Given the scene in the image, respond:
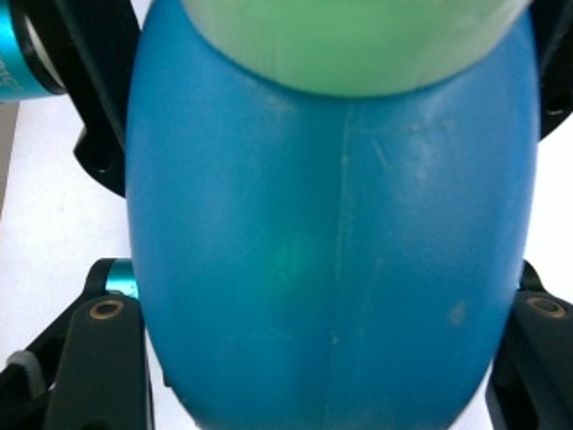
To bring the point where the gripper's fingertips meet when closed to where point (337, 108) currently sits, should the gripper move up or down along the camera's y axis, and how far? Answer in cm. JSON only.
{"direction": "up", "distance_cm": 1.8}

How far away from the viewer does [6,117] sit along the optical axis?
0.799 meters

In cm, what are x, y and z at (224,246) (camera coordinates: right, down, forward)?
(-0.8, 0.4, 4.8)

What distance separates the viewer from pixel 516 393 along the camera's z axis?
6.4cm

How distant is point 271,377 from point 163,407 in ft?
0.615

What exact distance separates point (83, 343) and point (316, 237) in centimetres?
3.8

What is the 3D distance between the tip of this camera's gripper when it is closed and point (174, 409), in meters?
0.151

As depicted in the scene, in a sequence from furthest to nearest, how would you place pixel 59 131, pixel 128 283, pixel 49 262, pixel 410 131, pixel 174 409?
pixel 59 131
pixel 49 262
pixel 174 409
pixel 128 283
pixel 410 131

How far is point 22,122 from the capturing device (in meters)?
0.261

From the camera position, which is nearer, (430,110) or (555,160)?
(430,110)

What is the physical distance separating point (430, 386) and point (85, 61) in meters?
0.065

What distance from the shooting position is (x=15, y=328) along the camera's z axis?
0.711ft

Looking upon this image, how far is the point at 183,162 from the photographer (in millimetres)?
47

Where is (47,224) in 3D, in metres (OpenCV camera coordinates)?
(-0.153, 0.006, 0.238)

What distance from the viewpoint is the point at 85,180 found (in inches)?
9.79

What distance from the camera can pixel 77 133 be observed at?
0.847 ft

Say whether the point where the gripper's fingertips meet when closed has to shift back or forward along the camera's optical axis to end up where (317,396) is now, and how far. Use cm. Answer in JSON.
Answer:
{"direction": "back", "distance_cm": 6.0}

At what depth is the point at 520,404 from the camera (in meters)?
0.063

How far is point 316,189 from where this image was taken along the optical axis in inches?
1.80

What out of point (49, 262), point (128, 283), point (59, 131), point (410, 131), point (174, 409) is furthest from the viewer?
point (59, 131)

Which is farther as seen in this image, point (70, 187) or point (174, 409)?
point (70, 187)

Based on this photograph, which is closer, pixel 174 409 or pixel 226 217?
pixel 226 217

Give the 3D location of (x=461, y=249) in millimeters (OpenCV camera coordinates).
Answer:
(21, 4, 50)

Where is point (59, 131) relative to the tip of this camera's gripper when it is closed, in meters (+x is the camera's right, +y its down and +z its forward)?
(-0.158, -0.064, 0.146)

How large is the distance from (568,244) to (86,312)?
27.2cm

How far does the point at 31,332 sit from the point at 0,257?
0.177ft
